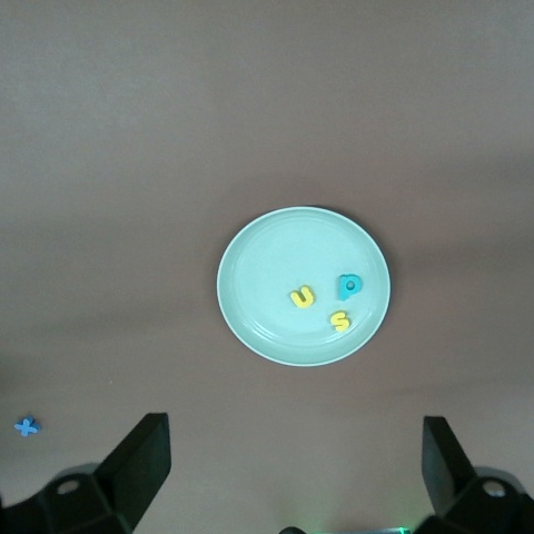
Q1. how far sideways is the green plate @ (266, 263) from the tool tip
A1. left: 5.8 cm

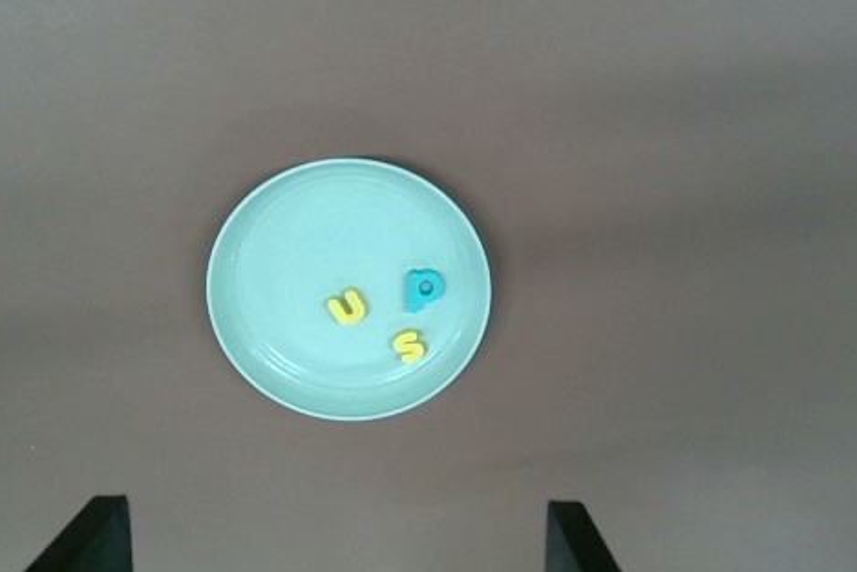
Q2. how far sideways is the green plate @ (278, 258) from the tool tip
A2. left: 6.6 cm

